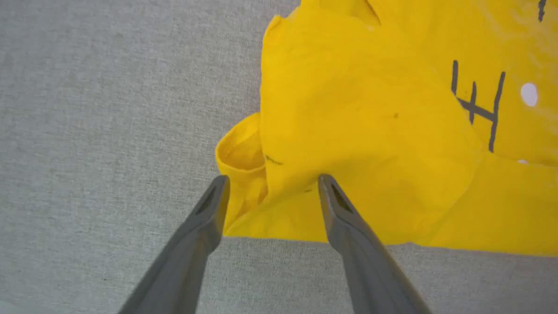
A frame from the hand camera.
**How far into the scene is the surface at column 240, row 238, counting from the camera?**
About 13.5 cm.

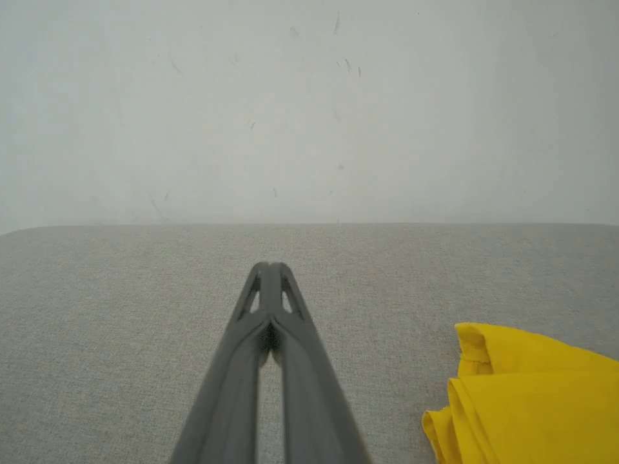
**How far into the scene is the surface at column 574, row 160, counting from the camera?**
About 57.3 cm.

